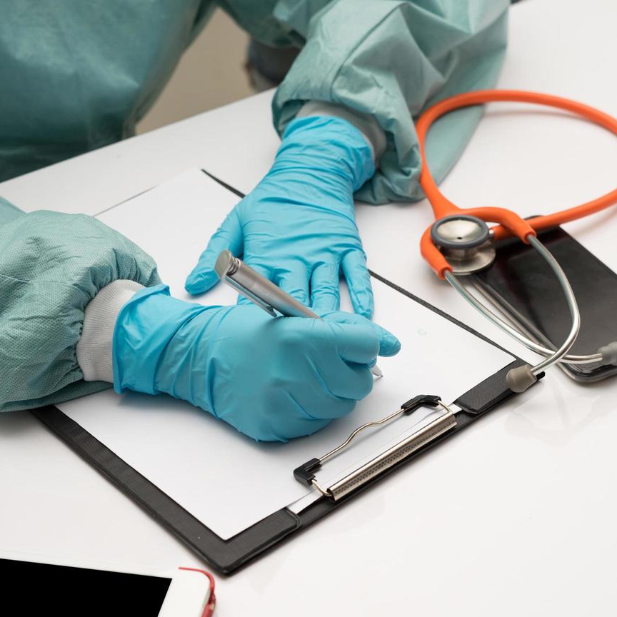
the clipboard @ (308,473) est. width (cm) = 23.2
width (the white paper on clipboard @ (210,442)) (cm) = 21.3
the silver pen @ (261,291) camera depth (cm) = 70.8
